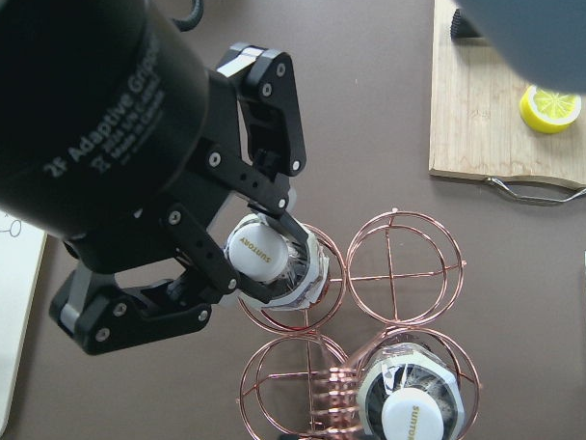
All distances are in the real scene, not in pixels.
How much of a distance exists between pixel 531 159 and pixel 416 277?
0.181m

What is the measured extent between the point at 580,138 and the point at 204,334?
45.8 centimetres

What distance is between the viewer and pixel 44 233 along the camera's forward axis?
48.9 cm

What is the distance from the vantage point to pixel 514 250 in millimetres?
474

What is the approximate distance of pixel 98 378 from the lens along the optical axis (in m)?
0.449

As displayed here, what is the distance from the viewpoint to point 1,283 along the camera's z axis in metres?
0.477

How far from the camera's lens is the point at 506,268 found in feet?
1.536

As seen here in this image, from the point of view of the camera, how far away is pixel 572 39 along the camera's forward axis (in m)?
0.202

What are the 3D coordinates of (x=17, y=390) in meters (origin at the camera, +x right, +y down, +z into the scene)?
(-0.274, 0.170, 0.447)

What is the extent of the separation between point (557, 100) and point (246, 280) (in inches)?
16.58

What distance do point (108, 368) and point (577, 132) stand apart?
560 millimetres

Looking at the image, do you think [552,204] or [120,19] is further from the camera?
[552,204]

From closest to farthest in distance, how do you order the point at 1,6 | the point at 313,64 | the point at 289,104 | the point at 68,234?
the point at 1,6, the point at 68,234, the point at 289,104, the point at 313,64

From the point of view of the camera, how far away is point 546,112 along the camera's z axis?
0.481 metres

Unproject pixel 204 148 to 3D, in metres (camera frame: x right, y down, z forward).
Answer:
(-0.034, -0.028, 0.173)

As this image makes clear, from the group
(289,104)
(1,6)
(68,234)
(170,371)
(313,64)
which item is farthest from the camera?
(313,64)

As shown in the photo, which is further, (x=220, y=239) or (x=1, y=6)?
(x=220, y=239)

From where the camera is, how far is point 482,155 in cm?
48.7

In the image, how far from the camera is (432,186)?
496 mm

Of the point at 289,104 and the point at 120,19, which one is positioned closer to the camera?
the point at 120,19

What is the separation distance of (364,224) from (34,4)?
0.413 meters

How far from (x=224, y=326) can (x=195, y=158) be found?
0.318m

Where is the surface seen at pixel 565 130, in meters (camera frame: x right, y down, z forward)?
(0.302, -0.099, 0.494)
